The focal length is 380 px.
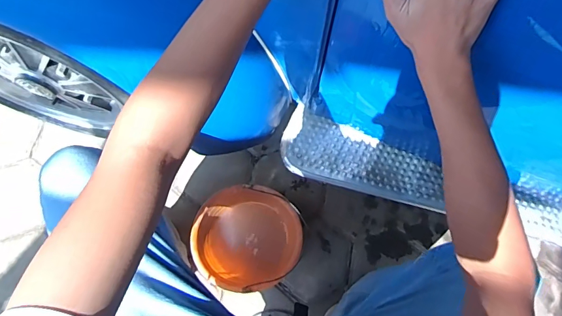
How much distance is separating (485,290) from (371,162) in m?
0.50

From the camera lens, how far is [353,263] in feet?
3.34

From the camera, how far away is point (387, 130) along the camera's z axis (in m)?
0.87

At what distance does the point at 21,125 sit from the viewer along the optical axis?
110.7 cm

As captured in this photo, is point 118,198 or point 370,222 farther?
point 370,222

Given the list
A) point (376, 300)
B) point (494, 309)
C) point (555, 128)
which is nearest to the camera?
point (494, 309)

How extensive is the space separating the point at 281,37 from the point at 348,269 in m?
0.65

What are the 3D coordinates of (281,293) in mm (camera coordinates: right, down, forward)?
(1, 348, 984)

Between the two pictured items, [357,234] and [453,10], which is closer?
[453,10]

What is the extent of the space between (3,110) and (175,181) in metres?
0.56

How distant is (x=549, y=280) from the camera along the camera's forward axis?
1031 mm

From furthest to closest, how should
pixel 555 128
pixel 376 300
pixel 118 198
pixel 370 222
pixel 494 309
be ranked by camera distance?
pixel 370 222
pixel 555 128
pixel 376 300
pixel 494 309
pixel 118 198

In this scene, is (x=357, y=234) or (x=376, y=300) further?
(x=357, y=234)

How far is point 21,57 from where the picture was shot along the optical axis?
0.78m

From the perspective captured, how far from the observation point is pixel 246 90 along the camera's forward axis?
0.77m

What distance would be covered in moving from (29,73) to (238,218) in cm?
56.1

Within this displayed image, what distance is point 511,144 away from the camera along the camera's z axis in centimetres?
75.0

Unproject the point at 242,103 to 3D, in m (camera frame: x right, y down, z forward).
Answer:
(-0.080, -0.113, 0.793)

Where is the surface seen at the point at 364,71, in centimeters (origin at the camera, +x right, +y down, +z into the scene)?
(13.5, -14.0, 61.9)

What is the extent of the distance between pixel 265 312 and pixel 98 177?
0.77 m

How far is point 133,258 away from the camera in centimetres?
31.0

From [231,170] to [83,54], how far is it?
20.84 inches

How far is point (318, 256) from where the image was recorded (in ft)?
3.33
